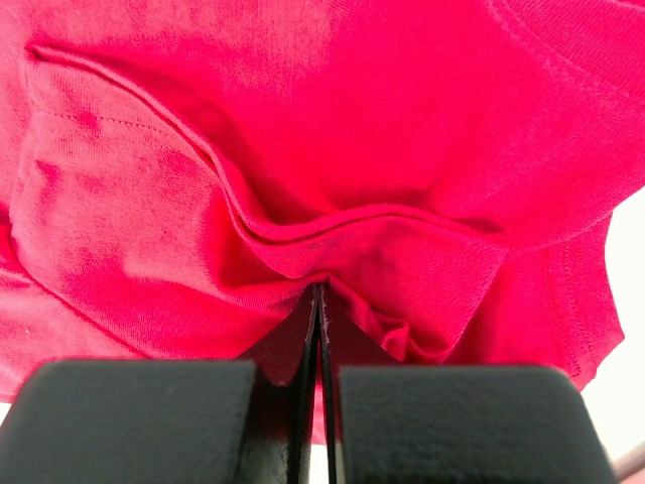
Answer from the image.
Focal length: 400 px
Depth of point (178, 146) from the viewer?
=> 12.5 cm, roughly.
Depth reading at point (529, 294)?
=> Depth: 13.8 cm.
Which has the lower depth value, point (79, 300) or point (471, 155)?
=> Closer: point (471, 155)
Camera distance of point (578, 52)?
=> 10.7 cm or so.
